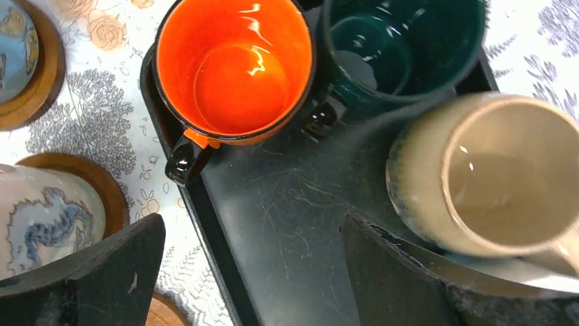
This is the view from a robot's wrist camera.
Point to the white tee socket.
Can't see any white tee socket
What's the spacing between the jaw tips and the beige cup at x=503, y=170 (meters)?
0.189
